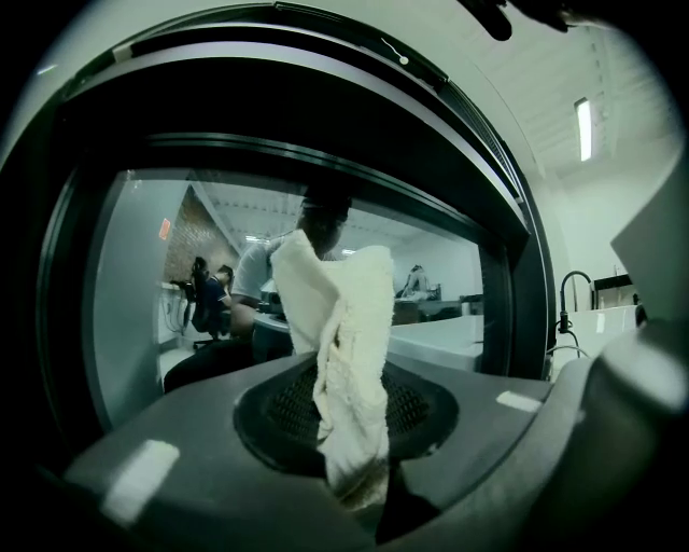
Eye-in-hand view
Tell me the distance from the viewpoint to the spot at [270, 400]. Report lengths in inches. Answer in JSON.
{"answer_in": 2.2}
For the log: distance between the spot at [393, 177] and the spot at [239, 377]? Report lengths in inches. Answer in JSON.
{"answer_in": 9.6}
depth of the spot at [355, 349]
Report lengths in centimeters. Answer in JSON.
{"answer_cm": 7.4}
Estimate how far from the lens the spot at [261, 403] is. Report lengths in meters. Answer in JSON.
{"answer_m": 0.050}
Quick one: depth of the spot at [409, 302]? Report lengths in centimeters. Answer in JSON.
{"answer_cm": 143.6}
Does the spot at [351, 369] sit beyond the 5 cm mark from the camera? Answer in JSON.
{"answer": true}
